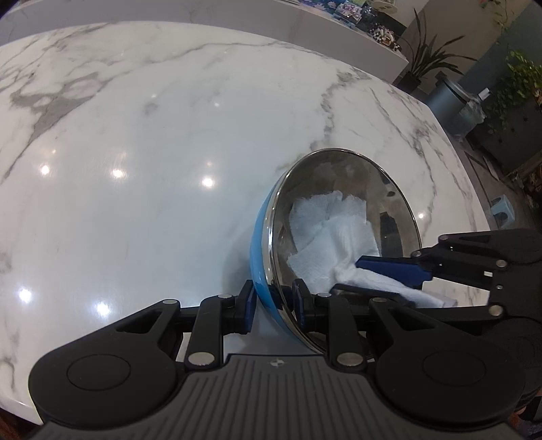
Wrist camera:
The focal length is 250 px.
From this vantage point, how far off is point 290,409?
Options: 0.9 in | 1.7 in | 3.1 in
Answer: 1.7 in
Does the gap between the lens and point 152,181 exceed 20 in?
Options: Yes | No
Answer: No
How far does point 318,158 lie from the point of view of this shot?
Options: 6.0 in | 9.6 in | 3.7 in | 2.3 in
Answer: 6.0 in
